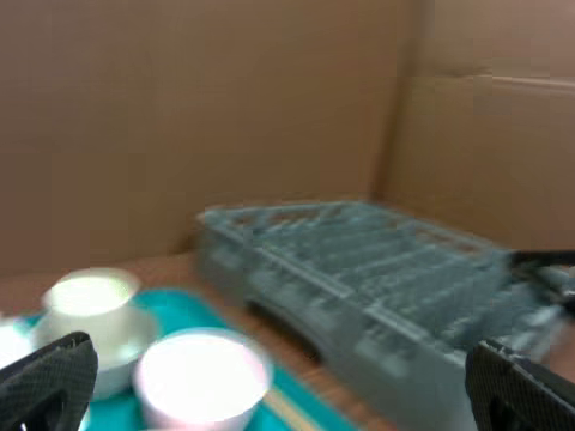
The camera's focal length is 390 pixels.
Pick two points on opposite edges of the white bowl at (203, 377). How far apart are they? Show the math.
True size ≈ 12.6 cm
Edges: (133, 379), (272, 379)
Apparent size = 272 - 133 = 139 px
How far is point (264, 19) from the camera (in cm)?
68.7
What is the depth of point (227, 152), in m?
0.73
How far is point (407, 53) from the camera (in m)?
1.02
